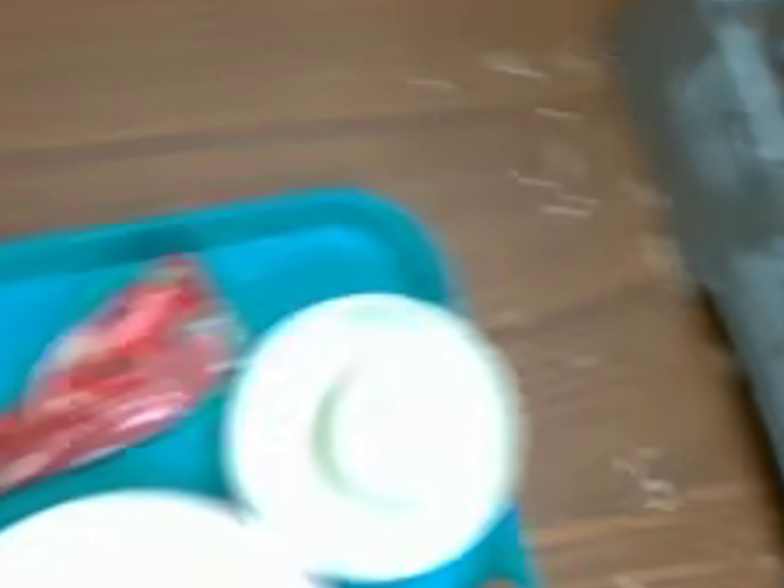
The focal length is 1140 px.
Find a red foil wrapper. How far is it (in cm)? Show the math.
Position in the image: (141, 362)
Edges: (48, 352), (122, 445)
Apparent size = sqrt((122 - 48)^2 + (445 - 352)^2) = 119 px
Real size: about 4.9 cm
Distance = focal length * real size / apparent size = 1140 * 4.9 / 119 = 46.9 cm
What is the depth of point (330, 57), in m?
0.573
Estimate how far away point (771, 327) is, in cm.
55.1
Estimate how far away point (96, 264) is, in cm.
50.5
